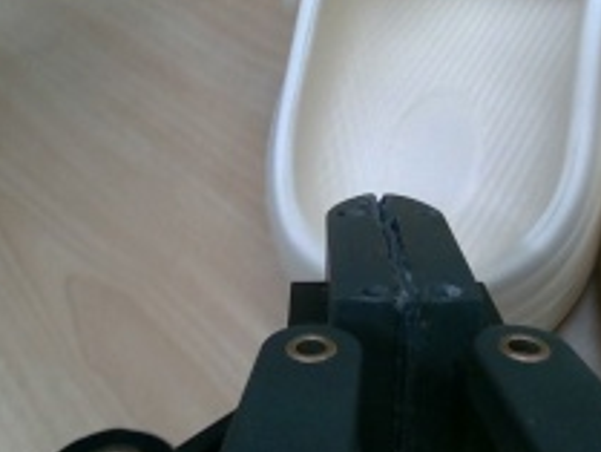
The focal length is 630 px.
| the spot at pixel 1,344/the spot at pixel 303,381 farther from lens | the spot at pixel 1,344 |
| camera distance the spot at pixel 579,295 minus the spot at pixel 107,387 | -3cm |
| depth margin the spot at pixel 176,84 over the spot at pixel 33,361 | 5cm |
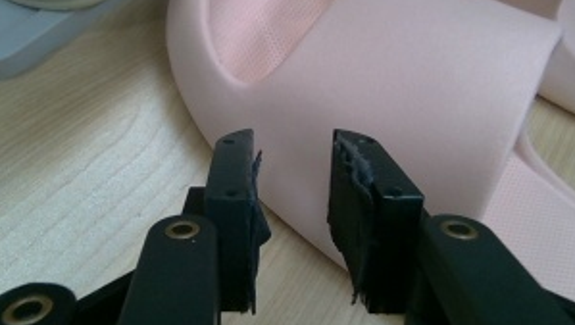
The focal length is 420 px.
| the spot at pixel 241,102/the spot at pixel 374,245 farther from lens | the spot at pixel 241,102 |
